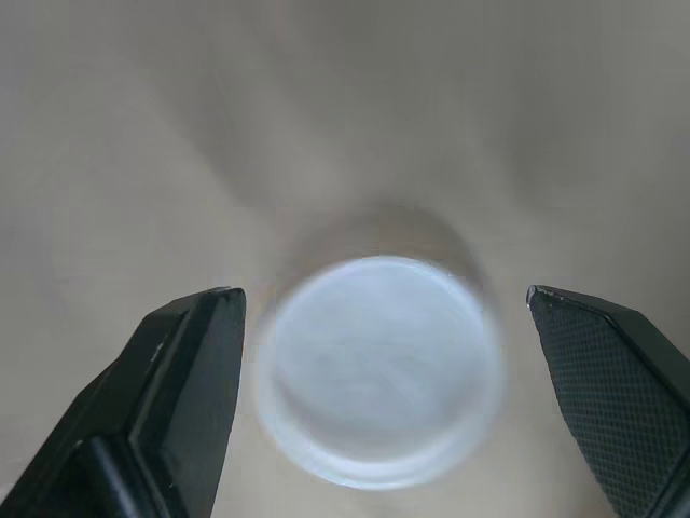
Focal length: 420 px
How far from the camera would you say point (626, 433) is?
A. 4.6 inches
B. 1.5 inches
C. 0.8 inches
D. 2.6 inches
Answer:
D
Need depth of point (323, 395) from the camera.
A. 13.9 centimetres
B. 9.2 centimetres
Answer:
A
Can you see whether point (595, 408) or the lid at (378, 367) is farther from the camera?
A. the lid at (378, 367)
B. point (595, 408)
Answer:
A
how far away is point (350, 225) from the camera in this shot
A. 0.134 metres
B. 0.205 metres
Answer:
A
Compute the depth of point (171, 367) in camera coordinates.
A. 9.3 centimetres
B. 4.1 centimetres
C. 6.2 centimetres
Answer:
C
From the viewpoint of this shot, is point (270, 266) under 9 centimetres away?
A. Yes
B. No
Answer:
B
